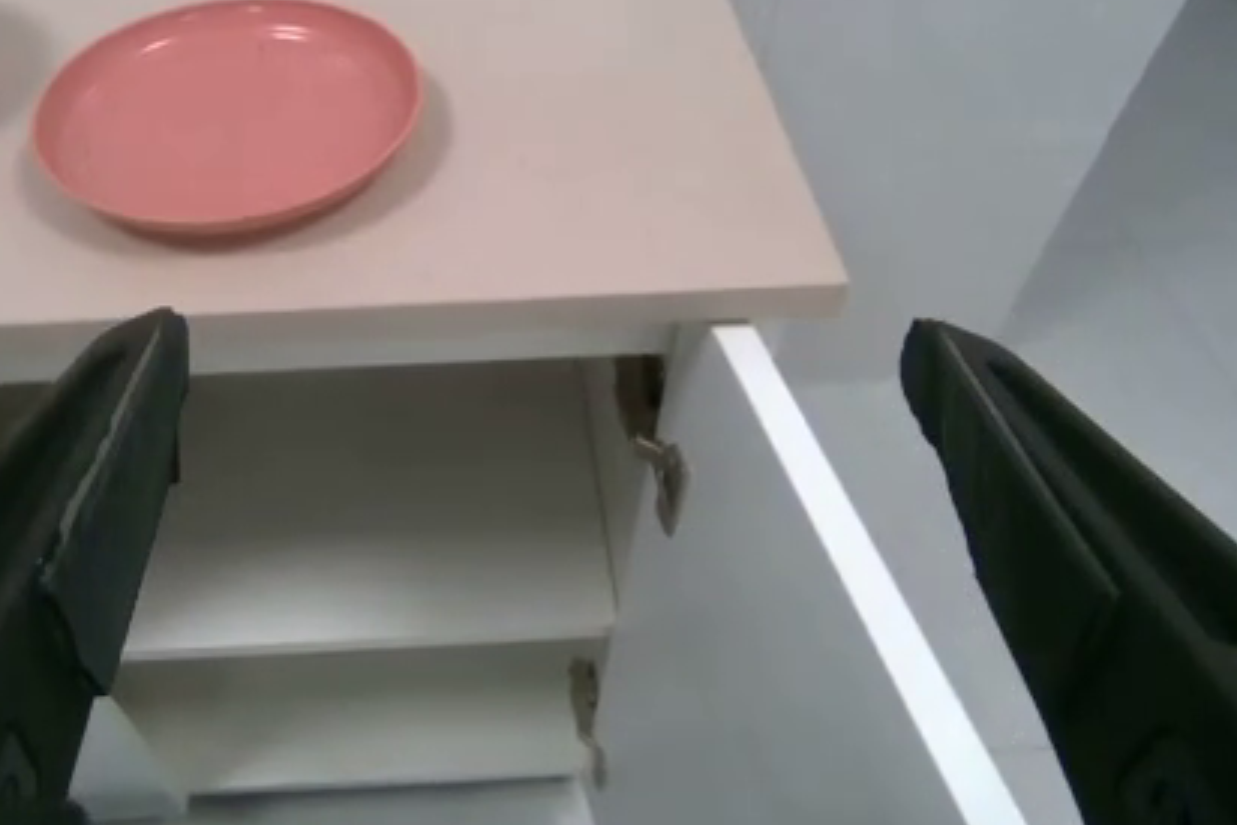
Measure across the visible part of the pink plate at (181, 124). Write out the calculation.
True size ≈ 16.9 cm
Edge pixels: (38, 148), (417, 85)
Apparent size = √((417 − 38)² + (148 − 85)²) = 384 px
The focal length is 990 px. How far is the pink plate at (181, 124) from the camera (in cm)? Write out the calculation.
Depth = focal length × true size ÷ apparent size = 990 × 16.9 ÷ 384 = 43.6 cm
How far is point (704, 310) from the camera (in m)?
0.415
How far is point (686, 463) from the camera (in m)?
0.480
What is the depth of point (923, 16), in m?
1.003
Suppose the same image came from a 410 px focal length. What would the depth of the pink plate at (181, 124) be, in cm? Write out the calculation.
Depth = focal length × true size ÷ apparent size = 410 × 16.9 ÷ 384 = 18.0 cm
